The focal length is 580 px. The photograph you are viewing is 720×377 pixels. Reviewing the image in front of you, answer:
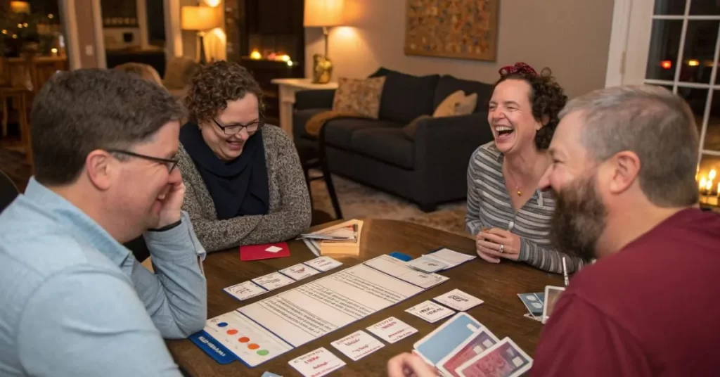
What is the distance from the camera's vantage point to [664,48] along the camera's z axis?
3713 mm

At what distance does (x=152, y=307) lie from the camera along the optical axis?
130 centimetres

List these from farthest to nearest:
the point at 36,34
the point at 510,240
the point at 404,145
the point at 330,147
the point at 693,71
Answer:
the point at 36,34, the point at 330,147, the point at 404,145, the point at 693,71, the point at 510,240

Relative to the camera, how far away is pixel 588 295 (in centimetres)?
84

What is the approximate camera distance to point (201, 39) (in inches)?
362

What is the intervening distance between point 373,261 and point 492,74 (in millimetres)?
3728

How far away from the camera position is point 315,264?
1.68 meters

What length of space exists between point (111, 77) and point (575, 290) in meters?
0.84

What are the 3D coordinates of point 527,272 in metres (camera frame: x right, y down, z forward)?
(0.48, 0.24, 1.65)

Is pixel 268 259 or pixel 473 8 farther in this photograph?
pixel 473 8

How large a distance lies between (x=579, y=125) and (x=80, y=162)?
87cm

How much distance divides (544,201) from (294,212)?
0.83 meters

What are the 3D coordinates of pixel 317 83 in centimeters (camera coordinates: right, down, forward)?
(-48, -118, 654)

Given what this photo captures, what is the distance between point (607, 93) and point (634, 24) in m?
3.15

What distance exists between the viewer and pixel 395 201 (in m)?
4.58

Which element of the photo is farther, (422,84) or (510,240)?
(422,84)

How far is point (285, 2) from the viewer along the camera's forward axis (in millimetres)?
7914

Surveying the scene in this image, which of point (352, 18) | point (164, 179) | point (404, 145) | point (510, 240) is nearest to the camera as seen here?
point (164, 179)

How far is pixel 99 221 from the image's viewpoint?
1015 mm

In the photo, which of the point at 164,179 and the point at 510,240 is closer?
the point at 164,179

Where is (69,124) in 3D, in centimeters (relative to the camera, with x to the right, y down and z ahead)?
(-47, -11, 95)

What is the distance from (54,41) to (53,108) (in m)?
8.01

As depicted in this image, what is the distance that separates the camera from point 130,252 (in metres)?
1.09
